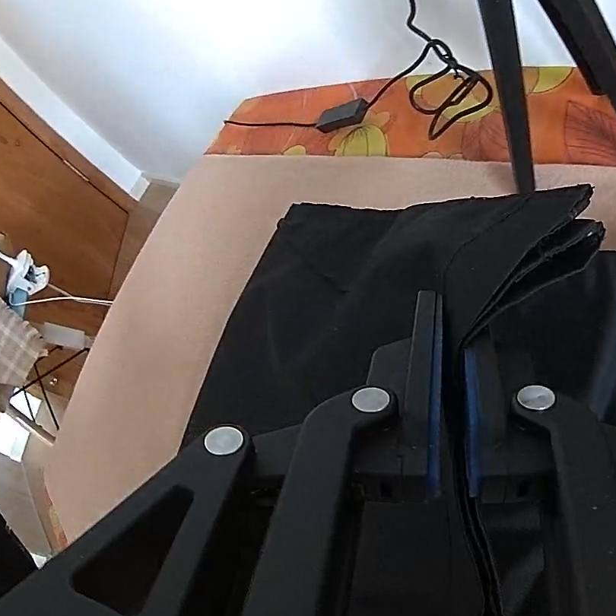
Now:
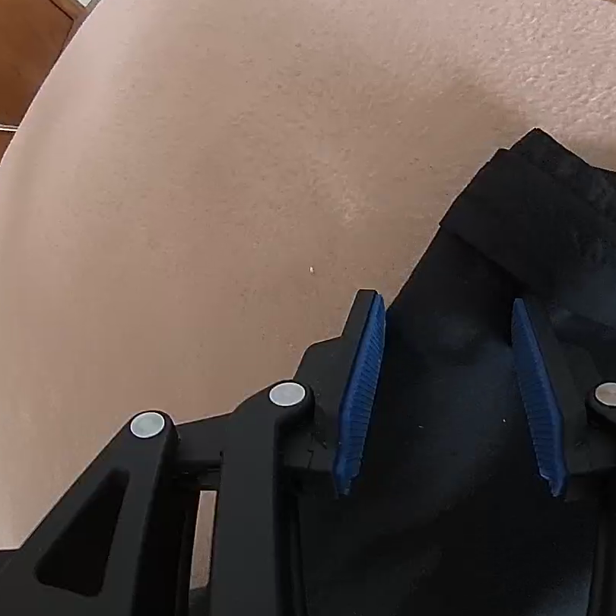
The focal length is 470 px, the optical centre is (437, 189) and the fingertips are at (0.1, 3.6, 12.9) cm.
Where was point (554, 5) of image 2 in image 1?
[427, 168]
